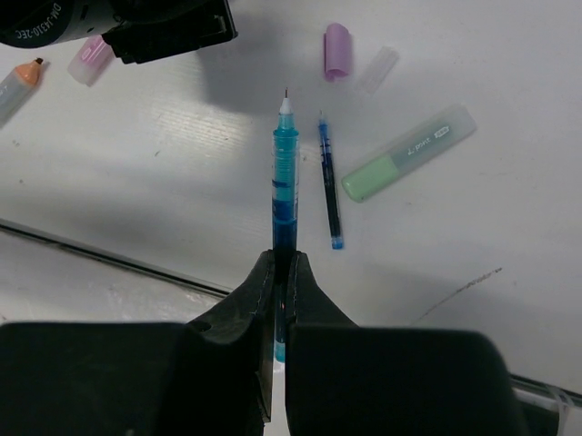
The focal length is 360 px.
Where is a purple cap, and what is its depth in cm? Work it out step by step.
Position in the image: (336, 38)
Opposite edges: (336, 23), (339, 77)
Apparent size = sqrt((339 - 336)^2 + (77 - 23)^2) = 54 px
Real size: about 4.3 cm
Distance from the camera = focal length * real size / apparent size = 360 * 4.3 / 54 = 28.7 cm
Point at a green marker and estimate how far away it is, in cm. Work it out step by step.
Position in the image: (453, 124)
Opposite edges: (345, 191), (469, 114)
Apparent size = sqrt((469 - 345)^2 + (191 - 114)^2) = 146 px
Real size: about 12.1 cm
Distance from the camera = focal length * real size / apparent size = 360 * 12.1 / 146 = 29.8 cm
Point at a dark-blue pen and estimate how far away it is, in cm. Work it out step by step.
Position in the image: (324, 136)
Opposite edges: (320, 113), (338, 249)
Apparent size = sqrt((338 - 320)^2 + (249 - 113)^2) = 137 px
Real size: about 12.2 cm
Distance from the camera = focal length * real size / apparent size = 360 * 12.2 / 137 = 32.1 cm
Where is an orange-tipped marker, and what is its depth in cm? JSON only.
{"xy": [23, 79], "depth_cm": 35.4}
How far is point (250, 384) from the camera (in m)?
0.061
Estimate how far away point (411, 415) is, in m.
0.029
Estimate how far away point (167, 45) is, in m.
0.235
